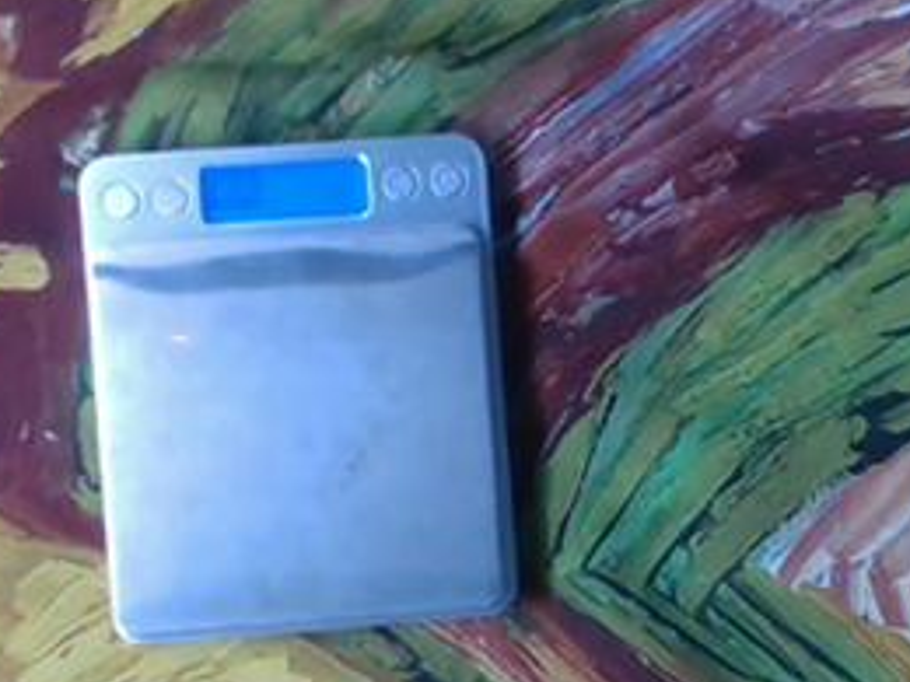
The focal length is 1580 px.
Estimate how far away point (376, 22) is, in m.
0.405
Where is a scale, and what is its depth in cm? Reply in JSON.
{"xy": [302, 379], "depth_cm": 39.4}
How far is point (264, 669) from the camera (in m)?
0.406
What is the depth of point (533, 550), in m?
0.407
